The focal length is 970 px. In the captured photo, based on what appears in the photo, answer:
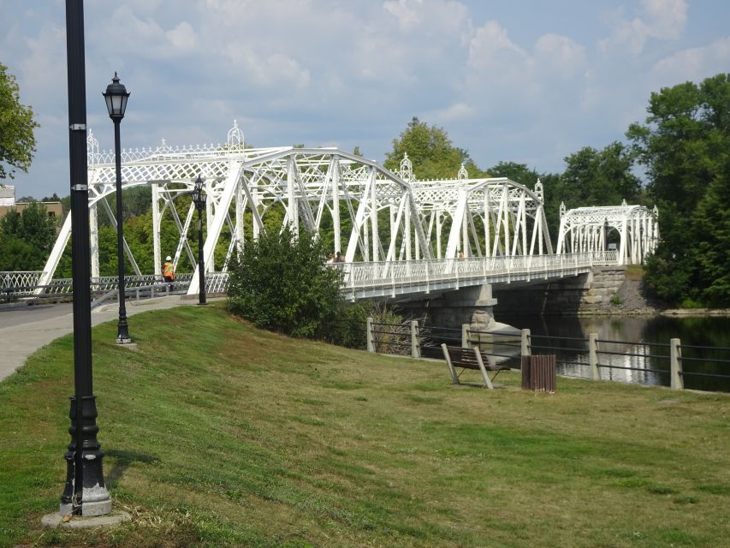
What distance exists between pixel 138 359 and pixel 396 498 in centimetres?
931

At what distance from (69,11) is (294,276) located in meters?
22.6

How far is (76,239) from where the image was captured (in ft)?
26.1

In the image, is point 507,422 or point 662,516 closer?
point 662,516

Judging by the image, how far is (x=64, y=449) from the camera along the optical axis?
987 cm

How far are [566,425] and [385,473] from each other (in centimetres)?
502

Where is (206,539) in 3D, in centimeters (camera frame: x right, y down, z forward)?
(-124, 208, 758)

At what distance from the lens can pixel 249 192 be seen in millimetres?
36156

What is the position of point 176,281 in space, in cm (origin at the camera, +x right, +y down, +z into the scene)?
(-859, 33, 4412)

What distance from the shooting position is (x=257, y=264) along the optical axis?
3094 cm

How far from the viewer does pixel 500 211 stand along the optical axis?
225ft

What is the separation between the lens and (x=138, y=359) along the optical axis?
750 inches

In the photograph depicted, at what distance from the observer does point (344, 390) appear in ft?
67.5

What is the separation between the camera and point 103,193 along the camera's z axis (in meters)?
38.2

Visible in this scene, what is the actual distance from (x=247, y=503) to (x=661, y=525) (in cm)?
451

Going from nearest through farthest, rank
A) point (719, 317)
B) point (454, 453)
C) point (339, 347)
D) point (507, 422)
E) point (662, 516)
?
point (662, 516) → point (454, 453) → point (507, 422) → point (339, 347) → point (719, 317)

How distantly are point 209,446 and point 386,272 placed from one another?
96.3ft

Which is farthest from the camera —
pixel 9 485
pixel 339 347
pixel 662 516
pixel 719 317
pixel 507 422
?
pixel 719 317

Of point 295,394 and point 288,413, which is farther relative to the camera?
point 295,394

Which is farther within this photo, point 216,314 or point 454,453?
point 216,314

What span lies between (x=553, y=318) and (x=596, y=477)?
212 ft

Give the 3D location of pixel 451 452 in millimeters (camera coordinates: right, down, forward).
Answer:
(1273, 2629, 14242)

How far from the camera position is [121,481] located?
8828mm
